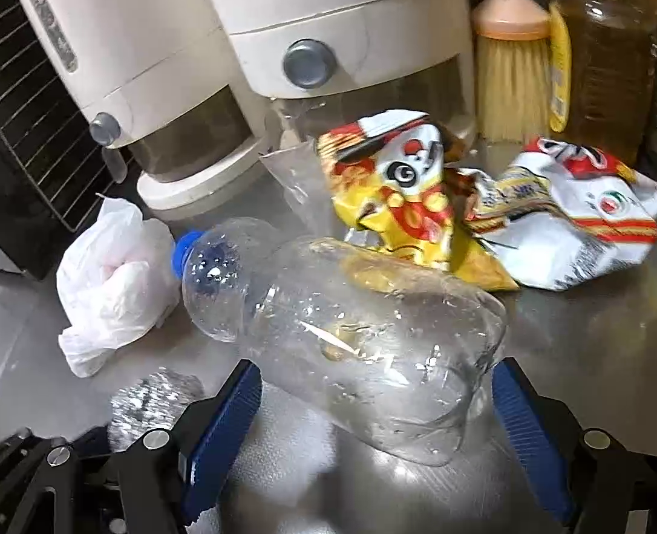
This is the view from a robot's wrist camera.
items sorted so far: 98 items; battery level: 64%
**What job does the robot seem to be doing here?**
Probably clearing up trash

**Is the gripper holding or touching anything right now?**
No, its jaws are open and not gripping anything.

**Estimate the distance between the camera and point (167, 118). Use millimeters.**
240 mm.

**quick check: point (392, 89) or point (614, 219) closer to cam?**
Point (614, 219).

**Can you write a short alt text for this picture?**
Robot gripper facing litter on a metal counter

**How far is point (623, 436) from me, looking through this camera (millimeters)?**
100 mm.

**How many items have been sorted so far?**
98 items

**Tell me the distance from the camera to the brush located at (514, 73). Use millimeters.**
187 mm.

